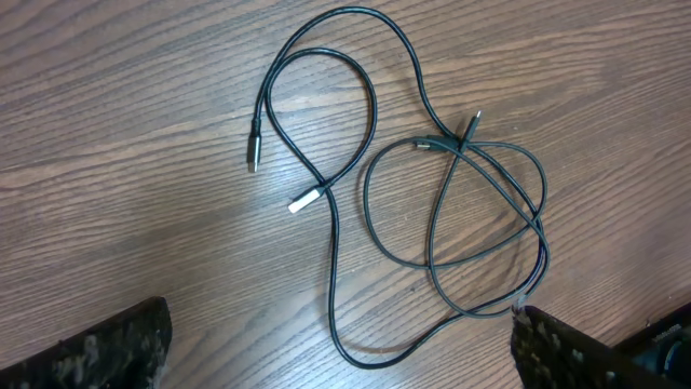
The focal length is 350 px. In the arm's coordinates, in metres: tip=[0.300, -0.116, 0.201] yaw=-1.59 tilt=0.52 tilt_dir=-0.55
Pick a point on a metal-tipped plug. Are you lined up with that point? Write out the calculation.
Metal-tipped plug: pixel (313, 193)
Spot straight below the gripper: (276, 229)
Gap right in the image ≈ 0.030 m
Gap up in the image ≈ 0.031 m
Image right, in the arm's axes = (cos(yaw), sin(yaw)) = (cos(-1.59), sin(-1.59)) = (-0.019, -1.000)
Image up, in the arm's axes = (-sin(yaw), cos(yaw)) = (1.000, -0.019)
Move = gap right * image right + gap up * image up = 0.030 * (-0.019, -1.000) + 0.031 * (1.000, -0.019) = (0.030, -0.031) m
Target = tip + move = (0.300, -0.116) + (0.030, -0.031) = (0.330, -0.147) m
Distance to move = sqrt(0.030^2 + (-0.031)^2) = 0.043 m
Lined up (within 0.02 m)? 0.043 >= 0.02, so no
